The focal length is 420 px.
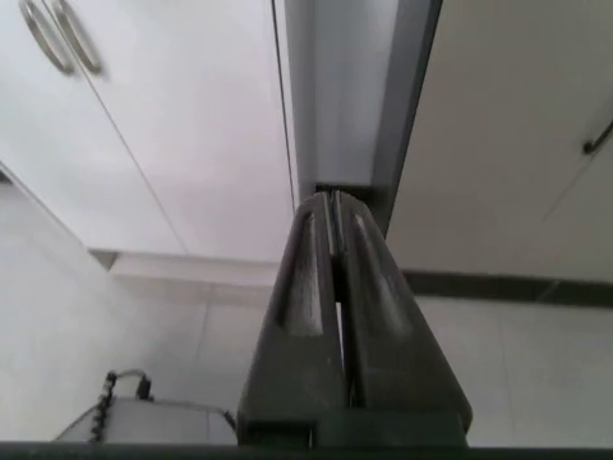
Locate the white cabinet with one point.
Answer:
(151, 115)

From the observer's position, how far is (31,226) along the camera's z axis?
1.117m

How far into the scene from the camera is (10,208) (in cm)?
114.1

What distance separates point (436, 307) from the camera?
1.042 m

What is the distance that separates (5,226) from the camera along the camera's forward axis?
3.669ft
